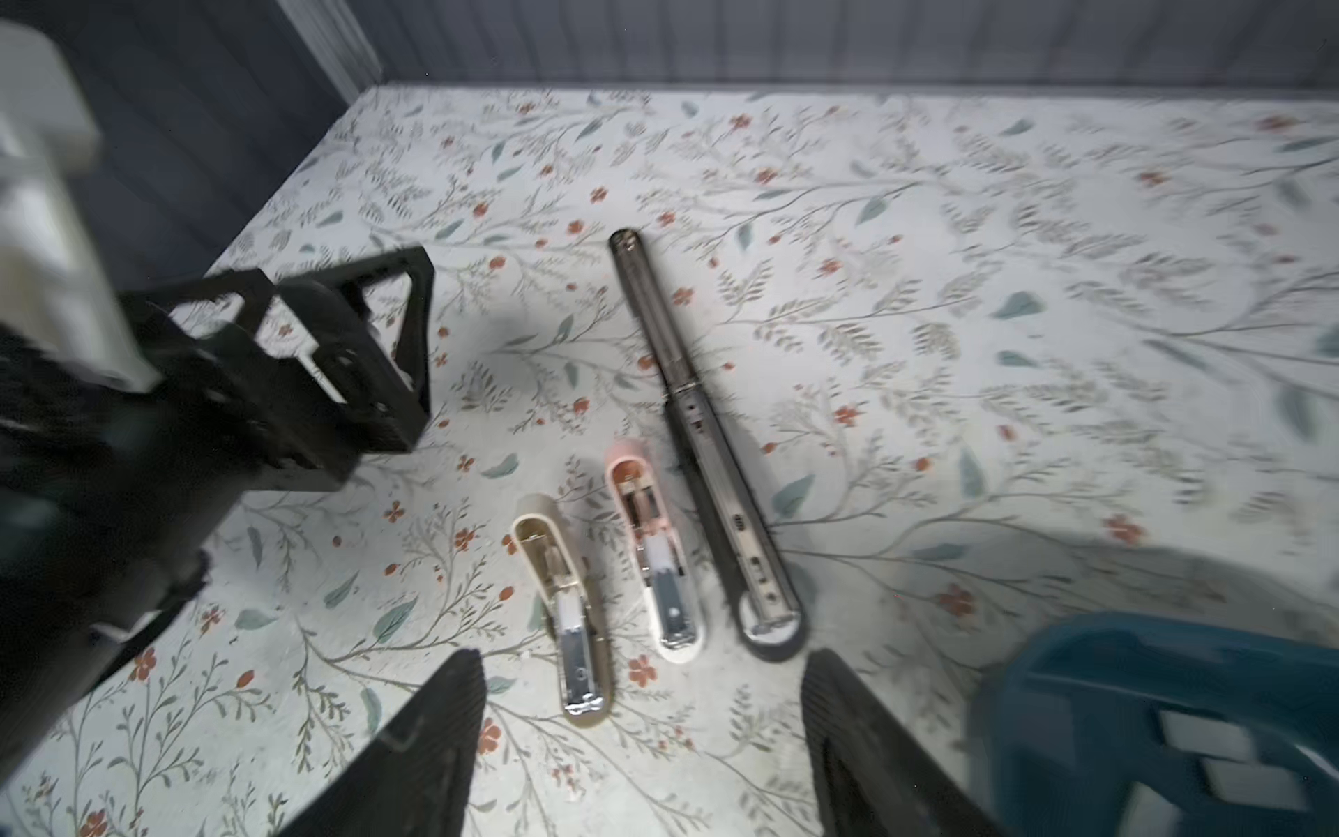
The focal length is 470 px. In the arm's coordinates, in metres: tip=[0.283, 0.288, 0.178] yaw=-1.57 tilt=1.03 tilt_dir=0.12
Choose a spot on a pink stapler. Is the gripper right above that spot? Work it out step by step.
Pink stapler: pixel (656, 552)
Where the gripper would land: (705, 697)
Offset right in the image ~ -0.019 m
Offset up in the image ~ 0.062 m
Image right, in the arm's axes = (cos(yaw), sin(yaw)) = (cos(-1.57), sin(-1.57)) = (0.001, -1.000)
Image up, in the arm's axes = (-sin(yaw), cos(yaw)) = (1.000, 0.001)
Move = offset right * image right + offset up * image up = -0.019 * (0.001, -1.000) + 0.062 * (1.000, 0.001) = (0.062, 0.019) m
Target = tip + move = (0.283, 0.288) + (0.062, 0.019) = (0.345, 0.307) m
Length of the move = sqrt(0.062**2 + 0.019**2) = 0.065 m
Lined up (within 0.02 m)? 0.065 >= 0.02, so no
